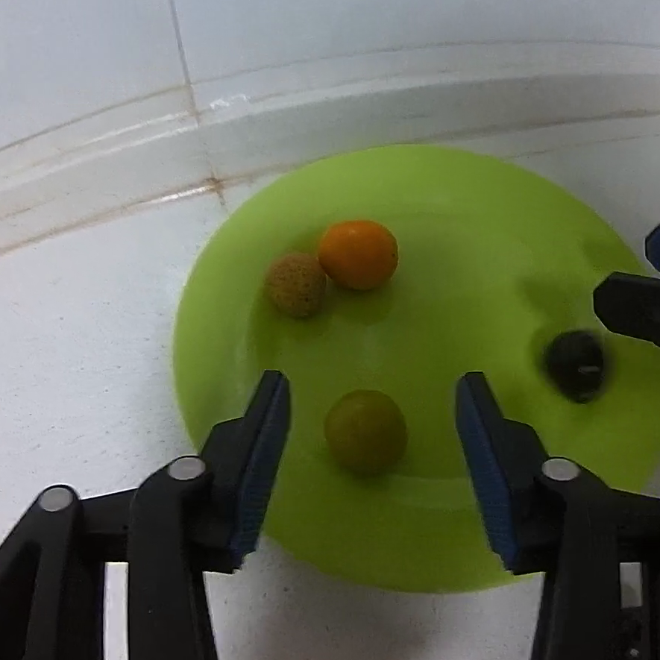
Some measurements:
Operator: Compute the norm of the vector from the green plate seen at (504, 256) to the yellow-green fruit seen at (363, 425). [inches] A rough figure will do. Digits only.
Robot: 5
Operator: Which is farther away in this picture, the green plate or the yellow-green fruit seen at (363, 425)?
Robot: green plate
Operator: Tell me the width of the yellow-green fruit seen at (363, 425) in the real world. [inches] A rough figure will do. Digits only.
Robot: 1
